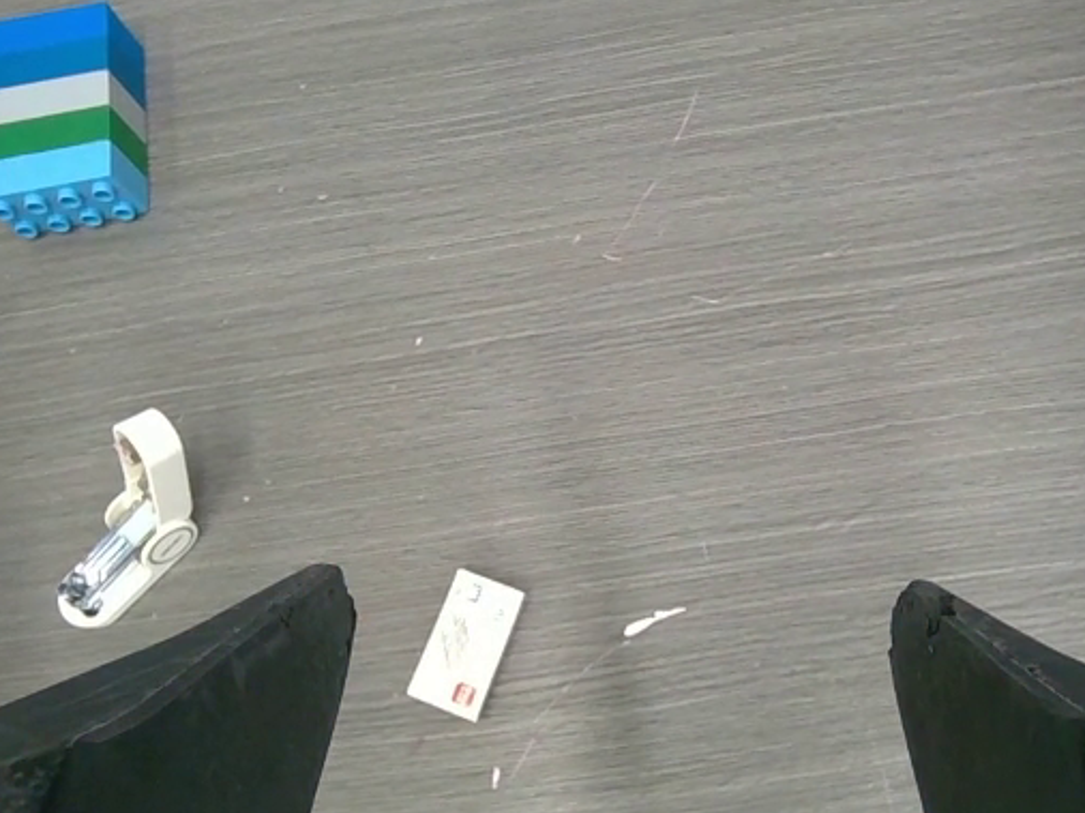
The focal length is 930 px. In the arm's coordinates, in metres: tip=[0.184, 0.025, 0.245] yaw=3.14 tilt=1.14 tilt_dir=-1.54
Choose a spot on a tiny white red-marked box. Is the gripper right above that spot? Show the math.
Tiny white red-marked box: pixel (459, 659)
Going straight down, the gripper lands at: (666, 681)
Offset right in the image ≈ -0.081 m
Offset up in the image ≈ 0.008 m
Image right, in the arm's axes = (cos(yaw), sin(yaw)) = (cos(3.14), sin(3.14)) = (-1.000, 0.002)
Image up, in the arm's axes = (-sin(yaw), cos(yaw)) = (-0.002, -1.000)
Move = offset right × image right + offset up × image up = -0.081 × (-1.000, 0.002) + 0.008 × (-0.002, -1.000) = (0.081, -0.008) m
Target = tip + move = (0.184, 0.025) + (0.081, -0.008) = (0.265, 0.017) m
Length of the move = √(0.081² + (-0.008)²) = 0.081 m
Lined up (within 0.02 m)? 0.081 ≥ 0.02, so no
